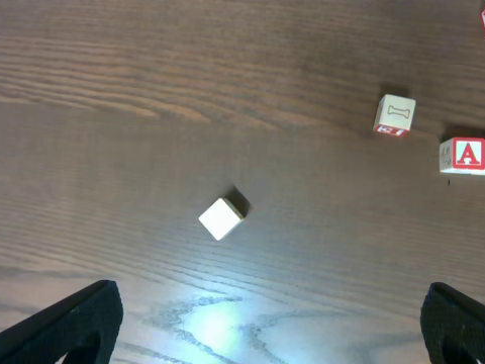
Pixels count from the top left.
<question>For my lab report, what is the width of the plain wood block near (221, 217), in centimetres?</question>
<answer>about 3.1cm</answer>
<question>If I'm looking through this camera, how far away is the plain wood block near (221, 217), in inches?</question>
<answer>about 12.6in</answer>
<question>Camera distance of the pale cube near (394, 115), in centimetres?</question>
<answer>about 31.1cm</answer>
